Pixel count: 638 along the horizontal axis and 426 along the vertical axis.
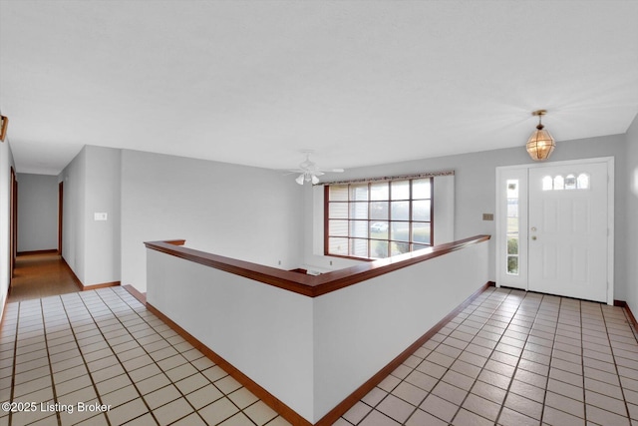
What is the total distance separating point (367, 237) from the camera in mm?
6723

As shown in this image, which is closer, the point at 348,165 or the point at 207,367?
the point at 207,367

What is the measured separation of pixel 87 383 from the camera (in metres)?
2.13

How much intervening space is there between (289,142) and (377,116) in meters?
1.54

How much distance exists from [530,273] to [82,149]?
24.0 ft

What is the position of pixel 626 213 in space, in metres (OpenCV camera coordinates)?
(3.88, 0.00, 3.73)

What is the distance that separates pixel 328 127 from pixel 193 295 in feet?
7.66

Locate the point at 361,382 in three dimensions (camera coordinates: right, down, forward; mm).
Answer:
(284, 1136, 1982)

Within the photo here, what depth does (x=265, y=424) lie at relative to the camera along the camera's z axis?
1.74 metres

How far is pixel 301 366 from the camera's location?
5.54 ft

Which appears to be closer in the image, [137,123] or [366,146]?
[137,123]

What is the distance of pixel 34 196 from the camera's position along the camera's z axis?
27.5ft

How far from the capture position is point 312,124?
11.2 ft

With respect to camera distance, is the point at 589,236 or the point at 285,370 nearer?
the point at 285,370

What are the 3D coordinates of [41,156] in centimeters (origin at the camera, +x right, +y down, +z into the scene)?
(-516, -106, 550)

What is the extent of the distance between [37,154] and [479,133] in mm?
7261

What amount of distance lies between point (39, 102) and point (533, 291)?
6.48 m

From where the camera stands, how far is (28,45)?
1804mm

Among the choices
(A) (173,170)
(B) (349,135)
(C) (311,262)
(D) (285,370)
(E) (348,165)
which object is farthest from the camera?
(C) (311,262)

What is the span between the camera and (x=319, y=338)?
1.66 metres

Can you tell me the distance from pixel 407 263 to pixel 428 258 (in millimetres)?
450

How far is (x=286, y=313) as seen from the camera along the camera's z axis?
177 centimetres

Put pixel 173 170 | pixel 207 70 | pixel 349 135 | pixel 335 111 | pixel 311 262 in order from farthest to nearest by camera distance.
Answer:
pixel 311 262
pixel 173 170
pixel 349 135
pixel 335 111
pixel 207 70
